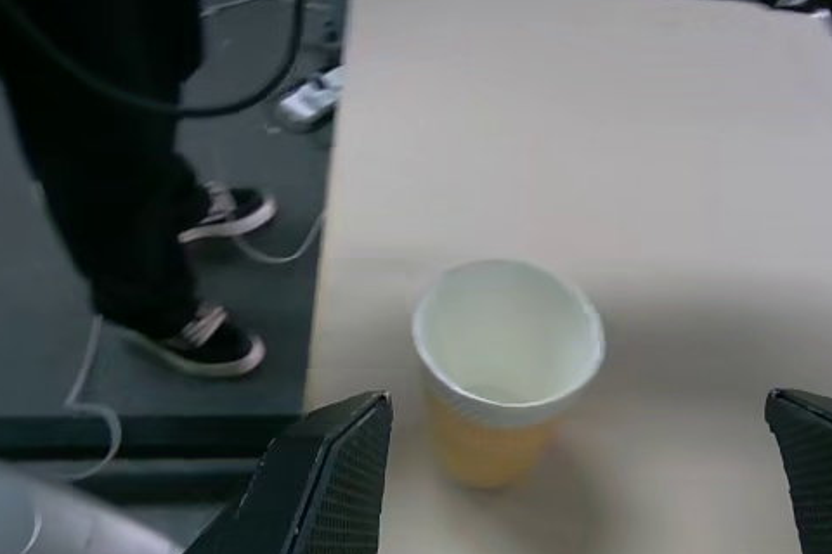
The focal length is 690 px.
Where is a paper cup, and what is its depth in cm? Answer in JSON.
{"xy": [510, 340], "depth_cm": 30.9}
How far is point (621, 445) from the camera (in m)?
0.34
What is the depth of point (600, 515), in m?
0.32
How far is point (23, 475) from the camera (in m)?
0.41
